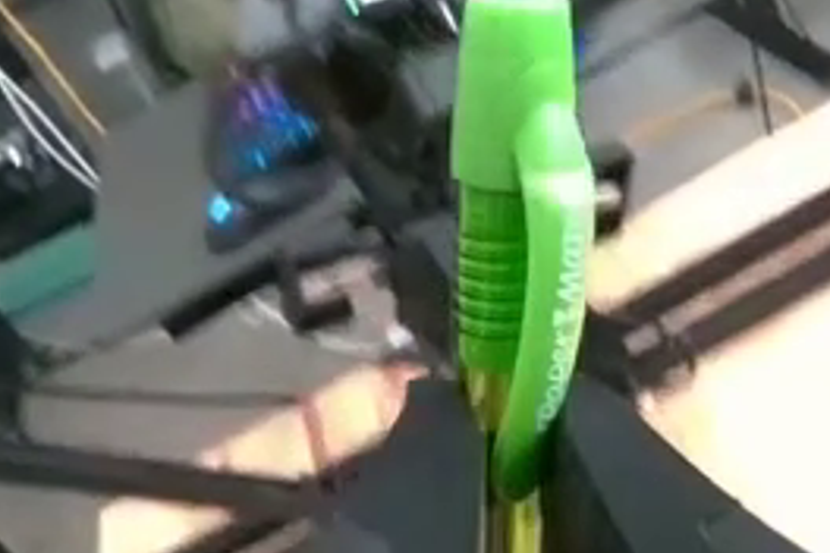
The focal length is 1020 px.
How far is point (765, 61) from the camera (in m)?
2.497
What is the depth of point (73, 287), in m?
3.357
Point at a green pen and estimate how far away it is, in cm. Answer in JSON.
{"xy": [520, 146], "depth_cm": 8.9}
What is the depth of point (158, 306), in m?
0.947
